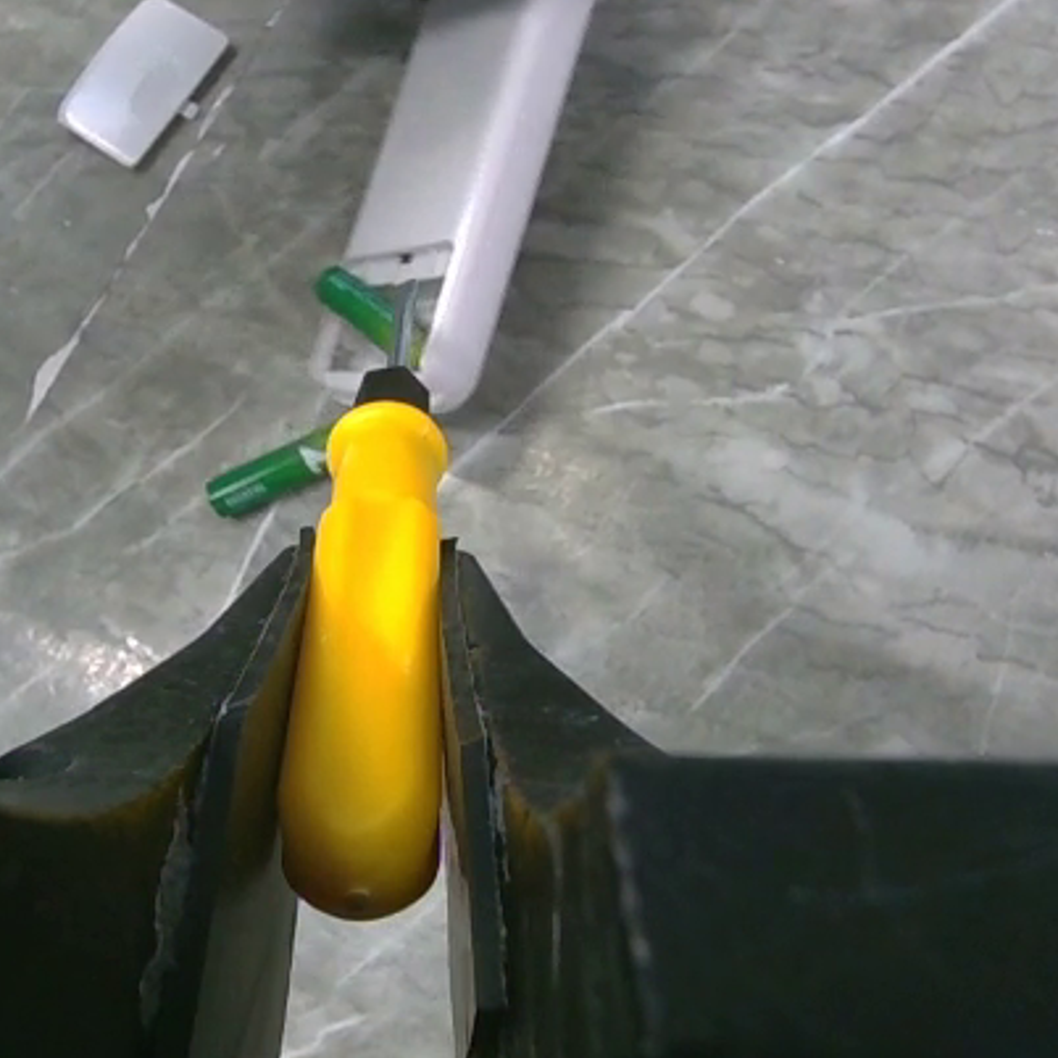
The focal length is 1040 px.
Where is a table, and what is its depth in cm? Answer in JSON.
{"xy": [869, 346], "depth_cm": 23.4}
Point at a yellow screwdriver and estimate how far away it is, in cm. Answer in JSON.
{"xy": [364, 701], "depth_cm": 10.9}
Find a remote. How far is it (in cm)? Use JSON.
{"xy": [480, 109], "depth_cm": 22.6}
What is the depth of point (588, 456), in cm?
24.3
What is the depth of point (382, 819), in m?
0.10
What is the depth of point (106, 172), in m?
0.30
